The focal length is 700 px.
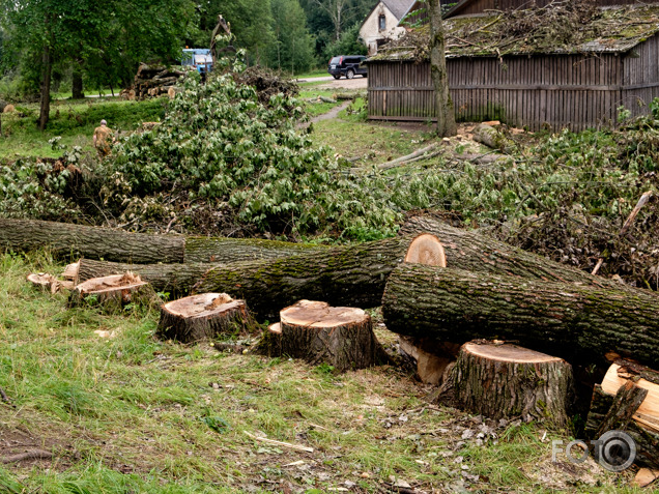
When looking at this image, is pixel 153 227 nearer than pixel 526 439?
No

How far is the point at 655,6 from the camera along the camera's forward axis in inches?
788

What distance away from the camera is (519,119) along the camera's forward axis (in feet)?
66.5

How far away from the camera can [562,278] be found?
5.67m

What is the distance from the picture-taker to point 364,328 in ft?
17.6

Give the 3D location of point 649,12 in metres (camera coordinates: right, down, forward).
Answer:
(9.00, -6.59, 19.68)

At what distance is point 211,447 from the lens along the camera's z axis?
155 inches

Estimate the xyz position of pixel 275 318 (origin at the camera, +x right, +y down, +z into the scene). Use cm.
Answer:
(-51, 67, 650)

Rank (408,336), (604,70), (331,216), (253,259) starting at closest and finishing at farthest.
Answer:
(408,336) → (253,259) → (331,216) → (604,70)

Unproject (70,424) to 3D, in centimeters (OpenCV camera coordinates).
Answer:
(-145, 100, 393)

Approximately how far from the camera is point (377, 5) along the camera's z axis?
2282 inches

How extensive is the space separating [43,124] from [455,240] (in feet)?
69.9

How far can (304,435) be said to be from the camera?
433 cm

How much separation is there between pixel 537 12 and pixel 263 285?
675 inches

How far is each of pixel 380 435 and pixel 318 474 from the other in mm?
684

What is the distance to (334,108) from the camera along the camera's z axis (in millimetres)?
28344

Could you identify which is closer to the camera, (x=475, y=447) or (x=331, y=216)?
(x=475, y=447)

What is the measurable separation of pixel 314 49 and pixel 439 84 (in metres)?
37.2

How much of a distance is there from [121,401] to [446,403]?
2.13 meters

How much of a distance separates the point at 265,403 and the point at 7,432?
1.61m

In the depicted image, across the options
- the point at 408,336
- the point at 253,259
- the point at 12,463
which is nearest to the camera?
the point at 12,463

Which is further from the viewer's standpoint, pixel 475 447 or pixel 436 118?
pixel 436 118

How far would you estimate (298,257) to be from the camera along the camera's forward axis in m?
6.41
